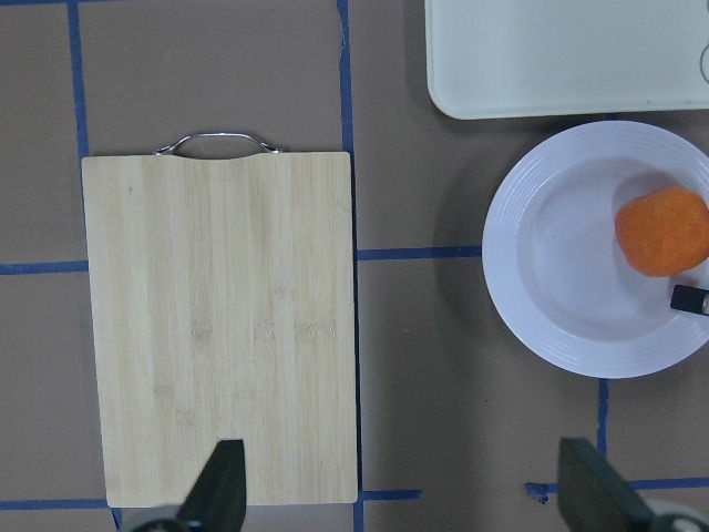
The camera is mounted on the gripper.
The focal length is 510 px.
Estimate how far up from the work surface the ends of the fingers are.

About 325 millimetres

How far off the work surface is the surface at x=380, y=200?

About 0 millimetres

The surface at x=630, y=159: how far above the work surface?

About 27 millimetres

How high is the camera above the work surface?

About 478 millimetres

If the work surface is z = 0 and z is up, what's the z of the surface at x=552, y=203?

About 25 millimetres

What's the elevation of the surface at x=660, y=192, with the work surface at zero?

About 26 millimetres

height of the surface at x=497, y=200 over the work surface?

About 19 millimetres

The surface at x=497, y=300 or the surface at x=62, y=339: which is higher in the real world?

The surface at x=497, y=300

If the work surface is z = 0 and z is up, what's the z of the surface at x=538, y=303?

About 28 millimetres

